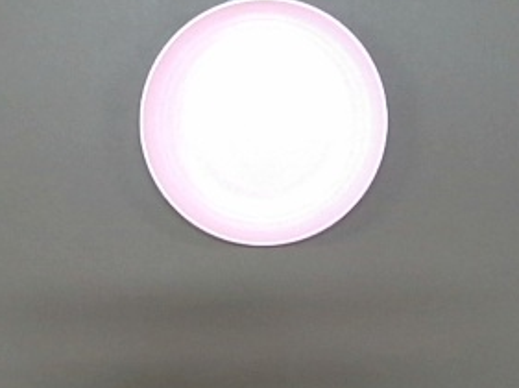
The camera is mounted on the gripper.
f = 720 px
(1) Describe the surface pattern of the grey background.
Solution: plain, with no distinct pattern
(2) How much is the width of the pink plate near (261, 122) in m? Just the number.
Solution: 0.198
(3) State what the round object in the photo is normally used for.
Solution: serving or holding food
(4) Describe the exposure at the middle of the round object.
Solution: overexposed, washed out to white
